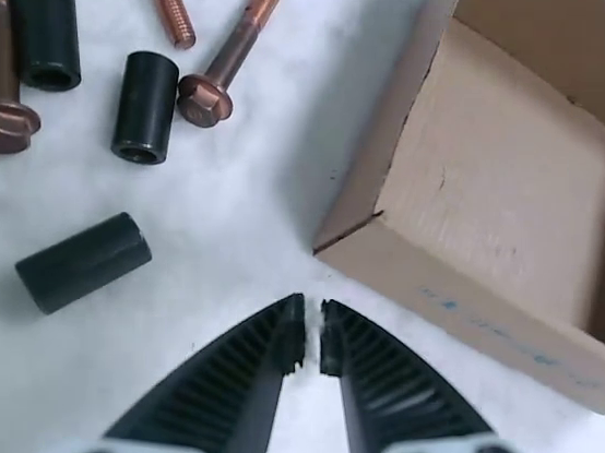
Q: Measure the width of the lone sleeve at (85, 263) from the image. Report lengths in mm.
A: 17 mm.
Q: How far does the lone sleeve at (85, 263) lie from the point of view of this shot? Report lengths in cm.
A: 14.3 cm.
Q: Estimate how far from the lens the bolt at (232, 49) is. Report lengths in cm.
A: 18.1 cm.
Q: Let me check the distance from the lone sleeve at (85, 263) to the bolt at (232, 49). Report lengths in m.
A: 0.091 m.
